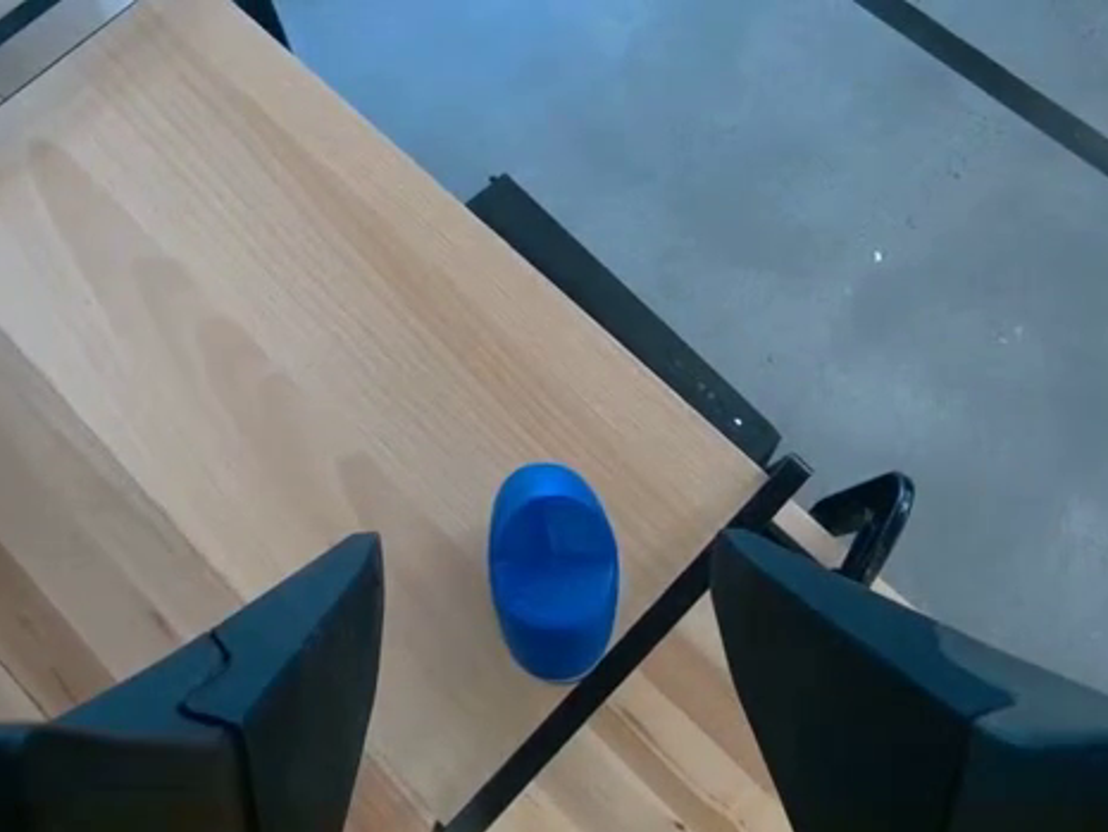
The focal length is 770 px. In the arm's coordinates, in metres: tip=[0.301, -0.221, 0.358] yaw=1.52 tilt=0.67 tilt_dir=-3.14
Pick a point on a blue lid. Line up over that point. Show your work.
Blue lid: pixel (554, 556)
Where the gripper would land: (539, 621)
Gap right in the picture: about 0.005 m
Gap up in the picture: about 0.019 m
Picture right, in the arm's axes = (cos(yaw), sin(yaw)) = (cos(1.52), sin(1.52)) = (0.051, 0.999)
Picture up, in the arm's axes = (-sin(yaw), cos(yaw)) = (-0.999, 0.051)
Move = gap right * picture right + gap up * picture up = 0.005 * (0.051, 0.999) + 0.019 * (-0.999, 0.051) = (-0.019, 0.006) m
New position = tip + move = (0.301, -0.221) + (-0.019, 0.006) = (0.282, -0.215) m
Distance to move = sqrt((-0.019)^2 + 0.006^2) = 0.01992 m
Already lined up (within 0.02 m)? 0.01992 < 0.02, so yes
